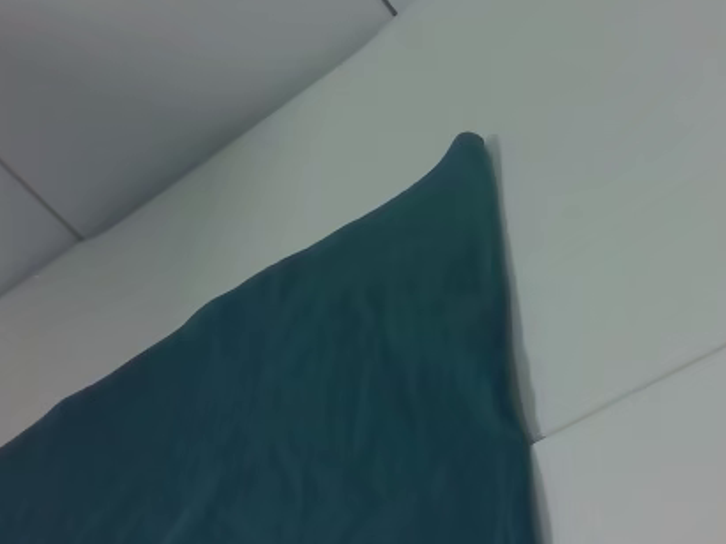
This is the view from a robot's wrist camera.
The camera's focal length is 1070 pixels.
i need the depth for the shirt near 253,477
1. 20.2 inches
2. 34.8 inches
1
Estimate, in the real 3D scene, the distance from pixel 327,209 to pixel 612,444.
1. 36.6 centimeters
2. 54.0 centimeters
1
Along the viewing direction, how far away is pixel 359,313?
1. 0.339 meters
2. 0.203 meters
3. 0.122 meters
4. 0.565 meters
4
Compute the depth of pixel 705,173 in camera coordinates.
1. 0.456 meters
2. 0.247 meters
1
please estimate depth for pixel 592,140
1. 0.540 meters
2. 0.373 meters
1
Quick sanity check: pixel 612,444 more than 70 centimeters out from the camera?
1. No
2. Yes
1
